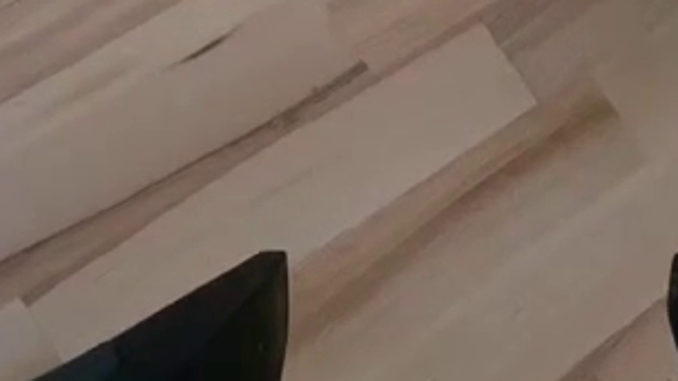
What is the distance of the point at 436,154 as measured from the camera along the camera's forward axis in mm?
289

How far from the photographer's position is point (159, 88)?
11.46 inches

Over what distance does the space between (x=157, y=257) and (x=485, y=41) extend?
15.6 cm

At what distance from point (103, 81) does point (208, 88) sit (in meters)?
0.040

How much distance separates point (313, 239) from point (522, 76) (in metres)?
0.109

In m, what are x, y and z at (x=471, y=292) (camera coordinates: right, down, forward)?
(0.052, 0.040, 0.281)

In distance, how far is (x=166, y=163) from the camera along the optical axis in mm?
287

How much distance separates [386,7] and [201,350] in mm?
242

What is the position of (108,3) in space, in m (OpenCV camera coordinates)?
(-0.091, -0.075, 0.296)

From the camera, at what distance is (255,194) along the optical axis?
0.286 meters

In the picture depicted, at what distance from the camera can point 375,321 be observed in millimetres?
279

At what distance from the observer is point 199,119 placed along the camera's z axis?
28.9cm

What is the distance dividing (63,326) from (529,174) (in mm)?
186

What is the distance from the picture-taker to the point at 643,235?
285mm

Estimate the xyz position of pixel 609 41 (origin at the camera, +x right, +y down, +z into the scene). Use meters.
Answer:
(0.116, -0.064, 0.296)

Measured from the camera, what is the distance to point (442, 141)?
289 mm

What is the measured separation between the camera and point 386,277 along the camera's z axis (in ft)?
0.923

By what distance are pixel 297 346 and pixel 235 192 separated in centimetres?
6.3
